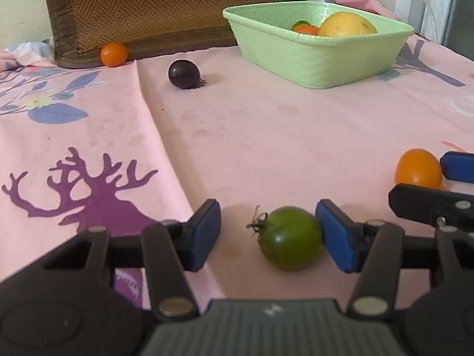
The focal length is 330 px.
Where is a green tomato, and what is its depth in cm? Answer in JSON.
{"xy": [290, 239], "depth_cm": 13.1}
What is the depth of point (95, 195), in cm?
16.9
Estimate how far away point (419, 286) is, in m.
0.132
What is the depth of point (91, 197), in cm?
16.7
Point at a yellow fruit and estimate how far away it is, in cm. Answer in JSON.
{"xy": [344, 23], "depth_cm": 29.9}
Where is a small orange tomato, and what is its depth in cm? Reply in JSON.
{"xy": [418, 167], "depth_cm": 17.2}
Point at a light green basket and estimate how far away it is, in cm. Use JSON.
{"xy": [309, 61], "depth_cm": 27.9}
